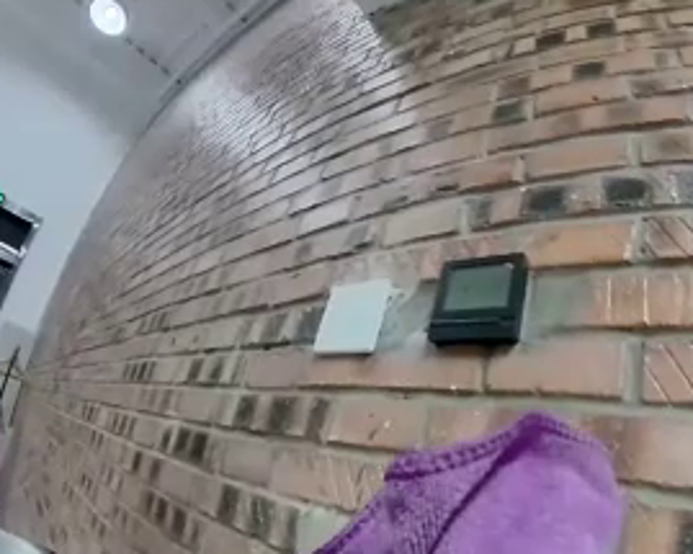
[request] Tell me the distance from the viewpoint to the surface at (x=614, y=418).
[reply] Approximately 21.9 centimetres.
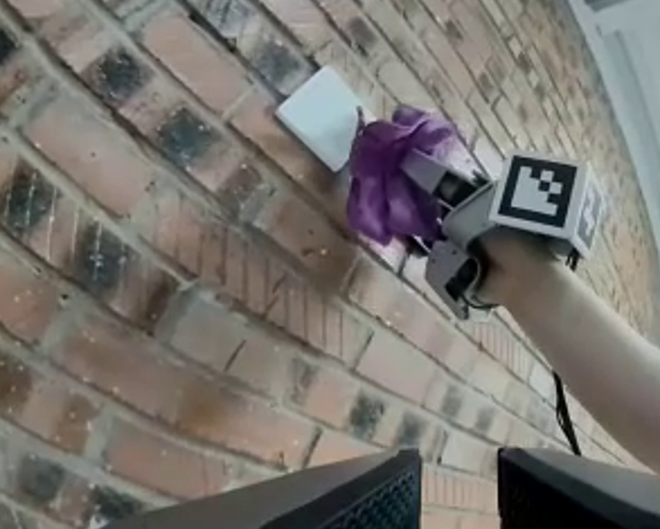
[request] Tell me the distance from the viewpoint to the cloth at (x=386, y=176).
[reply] Approximately 34.3 centimetres.
